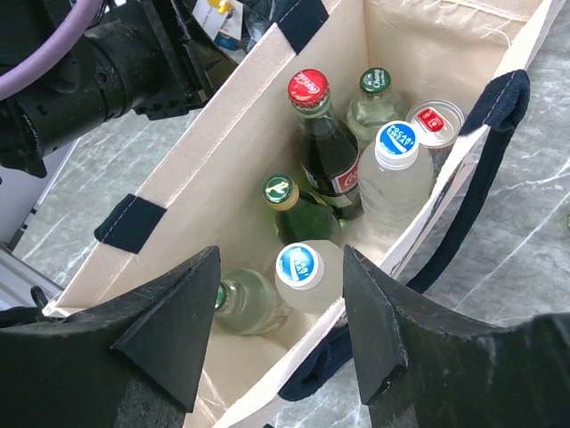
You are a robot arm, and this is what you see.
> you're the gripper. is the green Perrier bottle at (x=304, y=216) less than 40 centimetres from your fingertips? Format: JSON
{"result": true}
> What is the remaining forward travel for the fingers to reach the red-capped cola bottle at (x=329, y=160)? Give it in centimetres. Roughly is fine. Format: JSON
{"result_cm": 14}
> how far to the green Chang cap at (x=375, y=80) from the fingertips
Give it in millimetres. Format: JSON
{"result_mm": 224}
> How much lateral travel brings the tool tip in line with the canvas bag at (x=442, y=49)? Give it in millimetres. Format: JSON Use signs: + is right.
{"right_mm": 125}
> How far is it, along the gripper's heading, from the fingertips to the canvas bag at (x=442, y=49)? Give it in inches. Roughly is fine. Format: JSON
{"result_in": 8}
